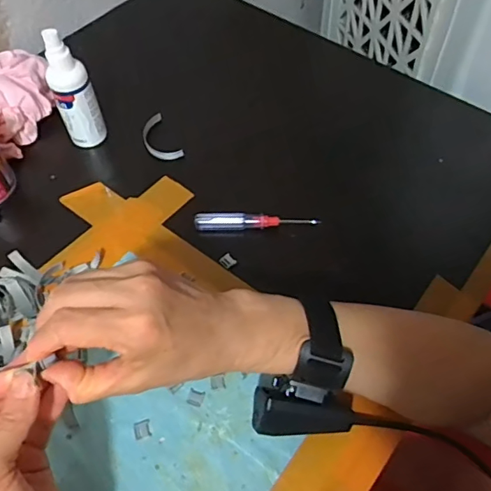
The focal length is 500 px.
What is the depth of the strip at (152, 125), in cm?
55.6
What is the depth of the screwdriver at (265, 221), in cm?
49.4
